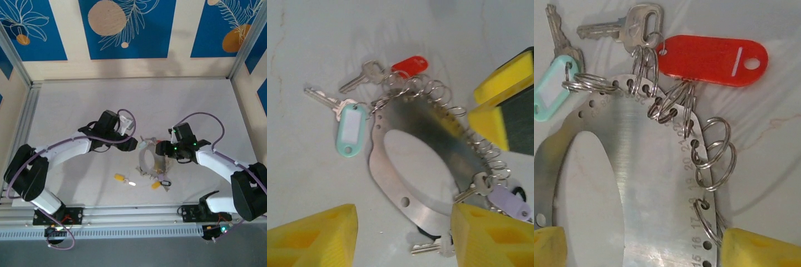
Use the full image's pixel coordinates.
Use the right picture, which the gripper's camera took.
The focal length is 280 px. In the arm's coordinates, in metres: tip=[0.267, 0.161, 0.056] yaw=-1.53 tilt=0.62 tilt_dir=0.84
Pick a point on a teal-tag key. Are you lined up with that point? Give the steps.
Teal-tag key: pixel (552, 87)
Where the gripper would land, going straight down: (686, 207)
Gap right in the image ≈ -0.086 m
Gap up in the image ≈ 0.065 m
Image right, in the arm's axes = (cos(yaw), sin(yaw)) = (cos(-1.53), sin(-1.53)) = (0.041, -0.999)
Image up, in the arm's axes = (-sin(yaw), cos(yaw)) = (0.999, 0.041)
Move = gap right × image right + gap up × image up = -0.086 × (0.041, -0.999) + 0.065 × (0.999, 0.041) = (0.061, 0.089) m
Goal = tip + move = (0.267, 0.161) + (0.061, 0.089) = (0.328, 0.250) m
Length of the move = √(0.061² + 0.089²) = 0.108 m
Lined up (within 0.02 m)? 0.108 ≥ 0.02, so no
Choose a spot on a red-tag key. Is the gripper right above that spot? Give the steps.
Red-tag key: pixel (715, 60)
Where the gripper would land, going straight down: (686, 207)
Gap right in the image ≈ 0.015 m
Gap up in the image ≈ 0.067 m
Image right, in the arm's axes = (cos(yaw), sin(yaw)) = (cos(-1.53), sin(-1.53)) = (0.041, -0.999)
Image up, in the arm's axes = (-sin(yaw), cos(yaw)) = (0.999, 0.041)
Move = gap right × image right + gap up × image up = 0.015 × (0.041, -0.999) + 0.067 × (0.999, 0.041) = (0.068, -0.012) m
Goal = tip + move = (0.267, 0.161) + (0.068, -0.012) = (0.335, 0.149) m
Length of the move = √(0.068² + (-0.012)²) = 0.069 m
Lined up (within 0.02 m)? 0.069 ≥ 0.02, so no
